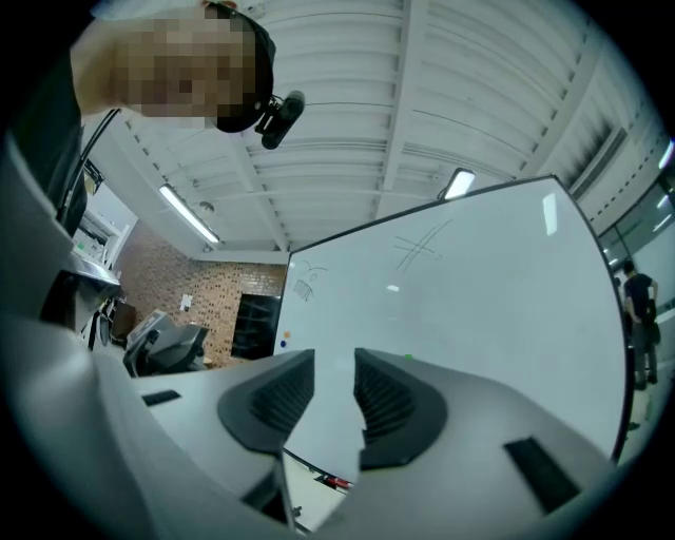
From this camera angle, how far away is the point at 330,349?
0.497 meters

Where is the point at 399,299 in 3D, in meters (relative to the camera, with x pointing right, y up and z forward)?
(0.177, -0.088, 0.440)

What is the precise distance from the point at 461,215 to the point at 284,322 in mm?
796

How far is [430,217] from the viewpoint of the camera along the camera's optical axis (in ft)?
1.556

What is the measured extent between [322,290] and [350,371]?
1.026ft

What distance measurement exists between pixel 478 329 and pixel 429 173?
5.986 feet

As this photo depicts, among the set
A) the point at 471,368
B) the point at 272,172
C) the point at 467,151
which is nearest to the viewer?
the point at 471,368

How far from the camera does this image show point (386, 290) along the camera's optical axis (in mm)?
473

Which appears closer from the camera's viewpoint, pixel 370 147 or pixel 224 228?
pixel 370 147

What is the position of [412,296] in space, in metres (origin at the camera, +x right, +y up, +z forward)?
(0.210, -0.080, 0.420)

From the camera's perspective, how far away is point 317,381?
1.550 feet

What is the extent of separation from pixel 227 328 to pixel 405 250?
302.8 cm

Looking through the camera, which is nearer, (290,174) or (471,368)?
(471,368)

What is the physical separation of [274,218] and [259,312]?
1410 millimetres

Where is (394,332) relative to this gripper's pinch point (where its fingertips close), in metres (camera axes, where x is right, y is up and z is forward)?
(0.164, -0.124, 0.302)

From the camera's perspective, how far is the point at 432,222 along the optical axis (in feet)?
1.527

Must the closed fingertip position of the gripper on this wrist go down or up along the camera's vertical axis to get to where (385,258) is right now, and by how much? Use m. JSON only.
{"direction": "up", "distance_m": 0.085}

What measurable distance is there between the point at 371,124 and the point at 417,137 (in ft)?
1.466

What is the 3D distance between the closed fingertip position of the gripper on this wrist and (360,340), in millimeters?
393

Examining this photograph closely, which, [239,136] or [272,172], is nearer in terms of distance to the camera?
[239,136]

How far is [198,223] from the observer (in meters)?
1.927

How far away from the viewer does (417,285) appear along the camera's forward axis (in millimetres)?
425

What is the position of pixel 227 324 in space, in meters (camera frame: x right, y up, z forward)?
(-1.926, -0.973, 2.372)

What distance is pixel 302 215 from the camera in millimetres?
2309

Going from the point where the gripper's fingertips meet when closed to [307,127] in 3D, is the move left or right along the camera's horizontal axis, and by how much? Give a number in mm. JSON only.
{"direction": "left", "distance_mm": 278}

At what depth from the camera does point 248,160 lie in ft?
4.730

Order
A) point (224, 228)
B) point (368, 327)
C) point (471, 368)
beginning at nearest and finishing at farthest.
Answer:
point (471, 368)
point (368, 327)
point (224, 228)
